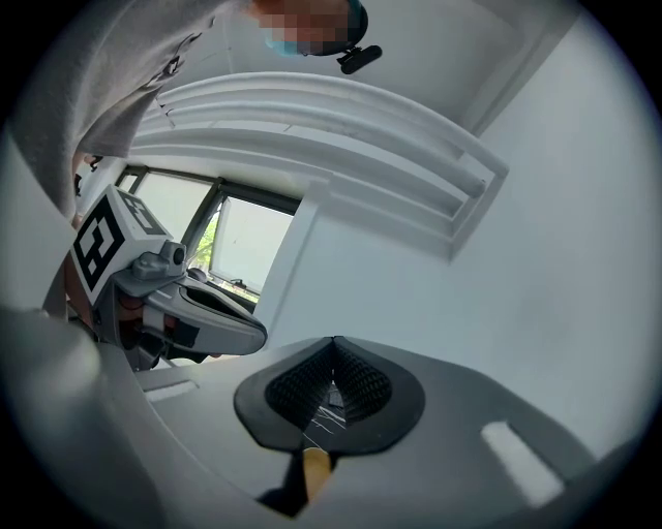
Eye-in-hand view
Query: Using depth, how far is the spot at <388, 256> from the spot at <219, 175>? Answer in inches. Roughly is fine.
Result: That's roughly 58 in.
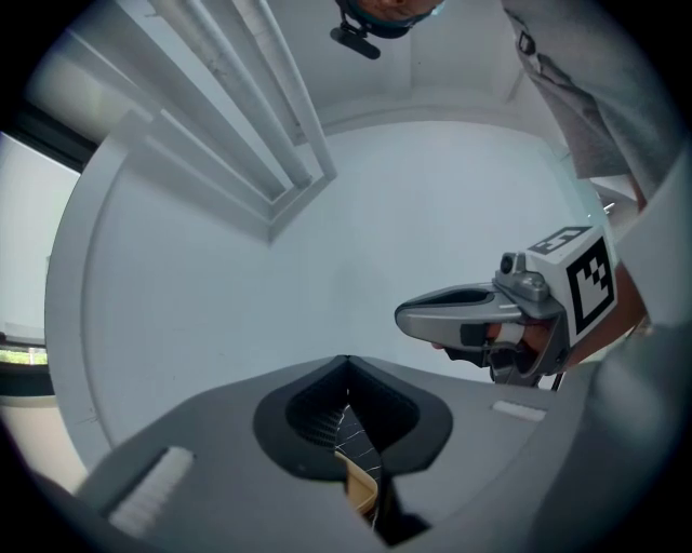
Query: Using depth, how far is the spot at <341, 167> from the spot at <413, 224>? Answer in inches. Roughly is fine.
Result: That's roughly 27 in.
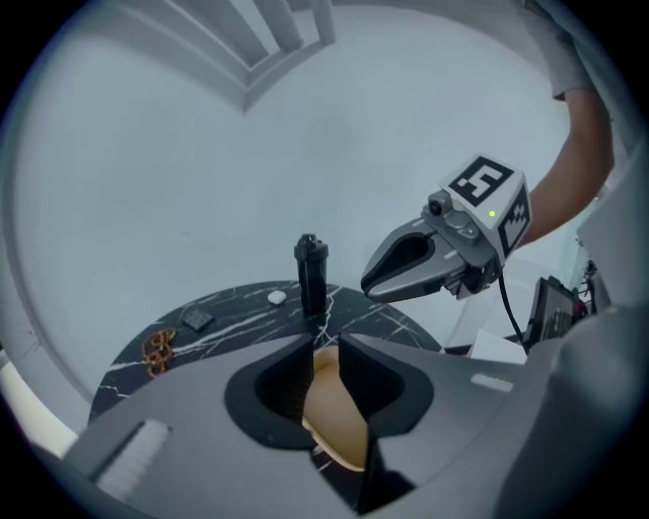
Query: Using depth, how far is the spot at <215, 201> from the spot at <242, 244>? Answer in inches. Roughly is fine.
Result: That's roughly 10 in.
